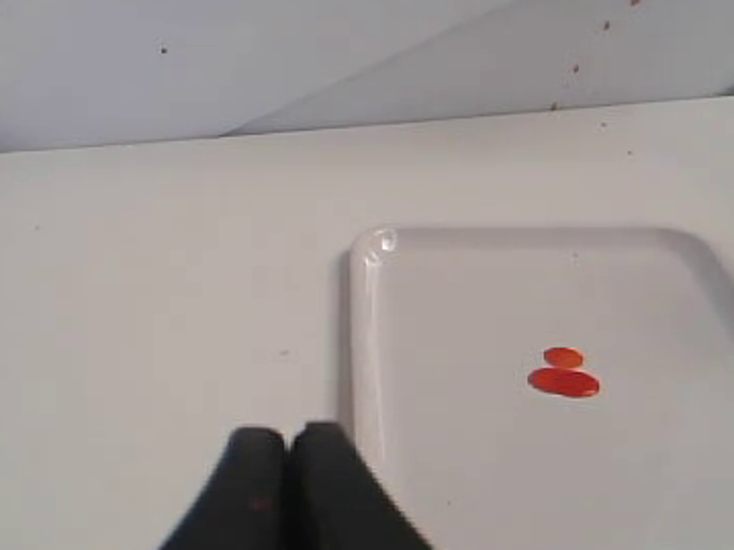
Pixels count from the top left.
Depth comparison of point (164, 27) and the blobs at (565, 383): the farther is point (164, 27).
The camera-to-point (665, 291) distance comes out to twenty-one inches.
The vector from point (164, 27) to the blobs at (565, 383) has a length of fourteen inches.
